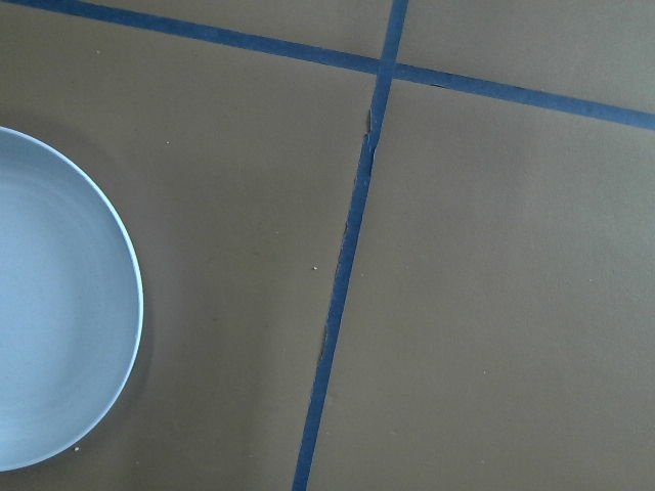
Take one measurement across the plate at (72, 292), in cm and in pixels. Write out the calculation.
Real size ≈ 18.7 cm
Edge pixels: (71, 163), (71, 445)
Size in the image = 445 - 163 = 282 px
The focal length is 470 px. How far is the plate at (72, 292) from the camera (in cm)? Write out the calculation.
Distance from the camera = focal length * real size / size in the image = 470 * 18.7 / 282 = 31.2 cm
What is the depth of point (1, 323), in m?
0.324
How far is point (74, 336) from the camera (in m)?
0.323
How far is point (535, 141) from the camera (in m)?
0.316
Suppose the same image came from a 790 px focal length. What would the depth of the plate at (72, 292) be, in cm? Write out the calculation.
Distance from the camera = focal length * real size / size in the image = 790 * 18.7 / 282 = 52.4 cm
